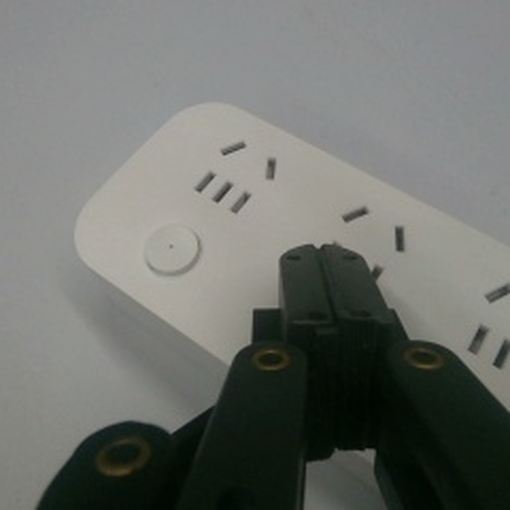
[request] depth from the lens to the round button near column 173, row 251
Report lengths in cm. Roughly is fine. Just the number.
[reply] 12
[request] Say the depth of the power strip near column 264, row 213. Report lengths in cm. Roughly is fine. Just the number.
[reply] 13
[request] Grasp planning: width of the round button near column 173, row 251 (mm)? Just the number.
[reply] 14
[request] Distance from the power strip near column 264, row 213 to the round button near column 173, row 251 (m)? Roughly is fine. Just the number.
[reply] 0.03
